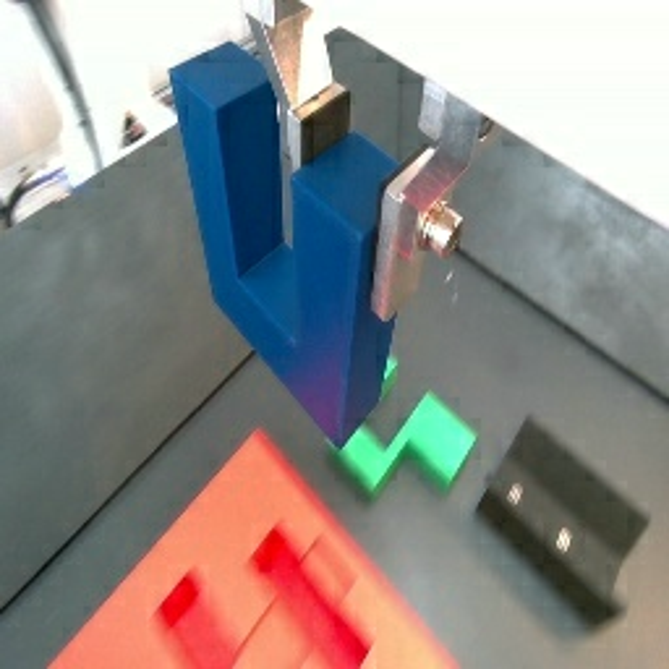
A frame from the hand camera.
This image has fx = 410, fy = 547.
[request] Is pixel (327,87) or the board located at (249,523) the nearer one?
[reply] pixel (327,87)
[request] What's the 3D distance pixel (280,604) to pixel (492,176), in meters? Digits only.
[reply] 0.476
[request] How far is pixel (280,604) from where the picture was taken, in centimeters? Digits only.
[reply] 32.6
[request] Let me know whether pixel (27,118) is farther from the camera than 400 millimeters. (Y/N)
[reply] Y
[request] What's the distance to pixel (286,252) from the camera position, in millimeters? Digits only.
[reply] 220
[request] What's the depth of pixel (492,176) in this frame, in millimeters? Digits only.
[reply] 554
